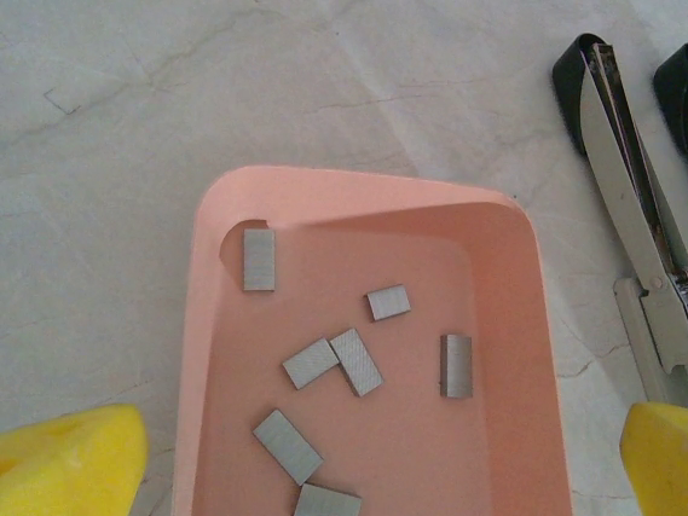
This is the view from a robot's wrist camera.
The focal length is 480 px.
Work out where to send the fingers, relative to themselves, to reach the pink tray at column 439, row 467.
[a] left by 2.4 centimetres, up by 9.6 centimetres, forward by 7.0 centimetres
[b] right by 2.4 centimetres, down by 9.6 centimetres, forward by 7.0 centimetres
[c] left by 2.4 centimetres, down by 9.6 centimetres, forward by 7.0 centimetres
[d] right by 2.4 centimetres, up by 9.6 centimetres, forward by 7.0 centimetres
b
